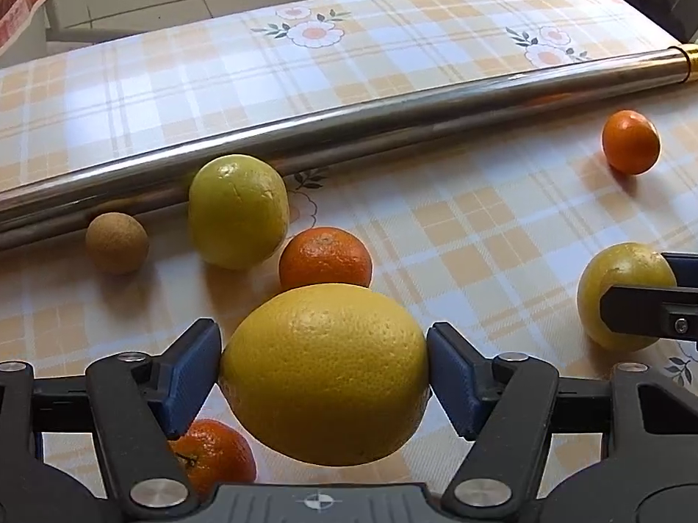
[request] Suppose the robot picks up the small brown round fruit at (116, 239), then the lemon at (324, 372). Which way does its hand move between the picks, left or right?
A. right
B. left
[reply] A
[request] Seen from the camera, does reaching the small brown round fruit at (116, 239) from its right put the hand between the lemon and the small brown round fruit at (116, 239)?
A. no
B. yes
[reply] B
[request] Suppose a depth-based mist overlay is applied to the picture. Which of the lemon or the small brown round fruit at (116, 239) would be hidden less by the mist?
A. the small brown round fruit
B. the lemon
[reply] B
